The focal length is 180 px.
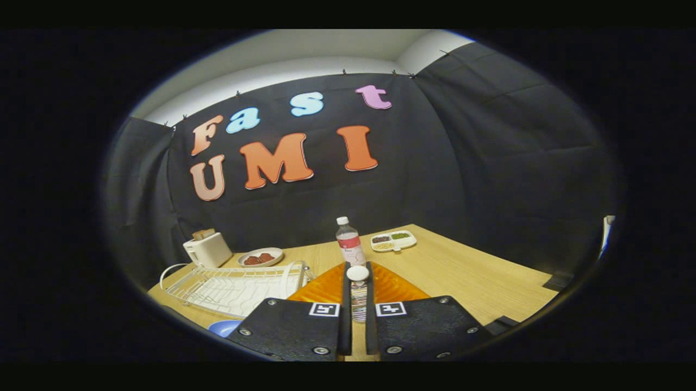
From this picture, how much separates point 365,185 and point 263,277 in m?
0.626

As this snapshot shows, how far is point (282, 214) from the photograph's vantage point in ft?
2.599

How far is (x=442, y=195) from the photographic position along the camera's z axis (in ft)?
2.900

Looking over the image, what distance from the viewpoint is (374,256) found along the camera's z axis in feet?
1.730

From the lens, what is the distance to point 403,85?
0.860 meters

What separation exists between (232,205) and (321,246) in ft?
1.737

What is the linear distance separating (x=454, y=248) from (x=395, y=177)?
1.724ft

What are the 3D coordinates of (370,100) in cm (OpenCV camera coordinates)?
(9.6, -66.4, 84.6)

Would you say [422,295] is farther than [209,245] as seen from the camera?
No

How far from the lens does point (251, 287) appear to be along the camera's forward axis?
374 millimetres

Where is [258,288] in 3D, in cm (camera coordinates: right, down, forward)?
(-25.1, 26.1, 37.0)

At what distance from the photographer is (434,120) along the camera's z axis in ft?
2.854

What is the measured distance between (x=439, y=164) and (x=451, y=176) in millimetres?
104

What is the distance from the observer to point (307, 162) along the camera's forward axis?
0.811 m

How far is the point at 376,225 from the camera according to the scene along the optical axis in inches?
33.21

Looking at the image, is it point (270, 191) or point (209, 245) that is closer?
point (209, 245)
